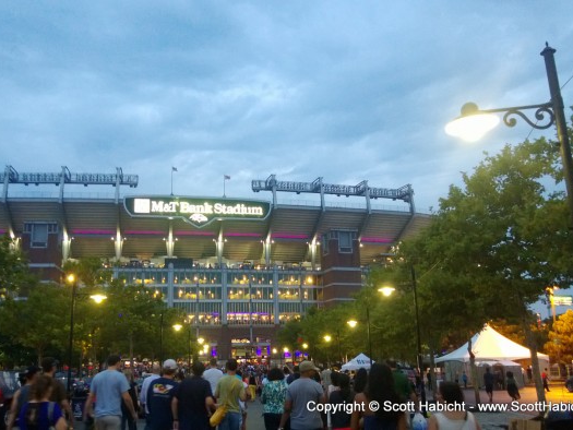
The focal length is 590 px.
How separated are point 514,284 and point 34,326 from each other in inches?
1436

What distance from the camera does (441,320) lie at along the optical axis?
1130 inches

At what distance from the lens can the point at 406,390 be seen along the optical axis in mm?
12832

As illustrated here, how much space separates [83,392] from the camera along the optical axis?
2592 centimetres

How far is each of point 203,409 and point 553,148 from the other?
1395 centimetres

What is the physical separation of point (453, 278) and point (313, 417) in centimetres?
1627

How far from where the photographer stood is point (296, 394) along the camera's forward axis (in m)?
9.74

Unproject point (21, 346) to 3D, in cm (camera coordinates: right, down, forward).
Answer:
(-2956, 1467, 6441)

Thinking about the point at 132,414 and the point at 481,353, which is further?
the point at 481,353

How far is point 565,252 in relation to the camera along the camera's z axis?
16.3 m

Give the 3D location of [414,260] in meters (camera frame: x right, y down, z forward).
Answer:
(6.65, 2.37, 31.30)

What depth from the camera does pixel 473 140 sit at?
897 centimetres

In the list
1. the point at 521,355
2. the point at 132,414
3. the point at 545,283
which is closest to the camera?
the point at 132,414

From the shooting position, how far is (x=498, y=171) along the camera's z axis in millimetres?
21348

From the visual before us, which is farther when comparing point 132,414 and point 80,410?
point 80,410

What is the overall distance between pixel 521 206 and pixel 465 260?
2.80 metres

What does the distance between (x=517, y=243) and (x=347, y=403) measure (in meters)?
12.2

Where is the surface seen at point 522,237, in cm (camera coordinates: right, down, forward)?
(733, 70, 1887)

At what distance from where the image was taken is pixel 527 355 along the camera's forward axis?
3047cm

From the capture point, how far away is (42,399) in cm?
757

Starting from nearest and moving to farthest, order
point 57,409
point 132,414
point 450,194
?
point 57,409 < point 132,414 < point 450,194

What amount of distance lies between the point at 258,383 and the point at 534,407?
24.7 m

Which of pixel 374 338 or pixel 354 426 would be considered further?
pixel 374 338
